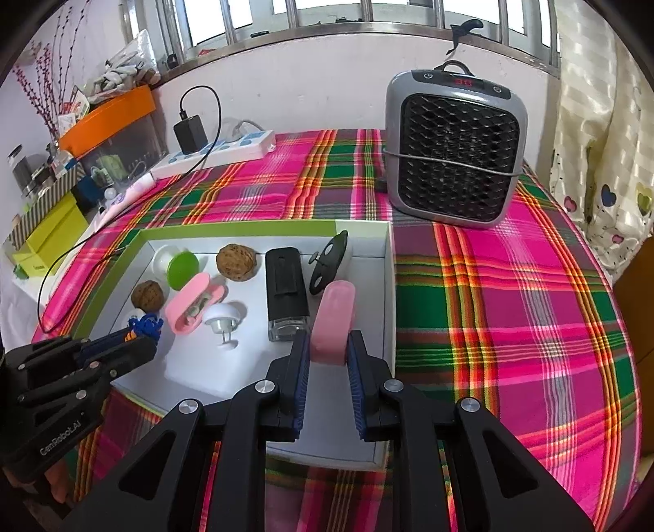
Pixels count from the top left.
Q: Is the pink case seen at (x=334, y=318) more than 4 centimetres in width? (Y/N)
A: N
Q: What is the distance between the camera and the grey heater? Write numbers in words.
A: Fourteen centimetres
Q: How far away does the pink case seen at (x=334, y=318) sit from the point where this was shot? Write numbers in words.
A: Twelve centimetres
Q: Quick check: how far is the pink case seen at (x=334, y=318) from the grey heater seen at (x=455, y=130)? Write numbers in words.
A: Fifteen centimetres
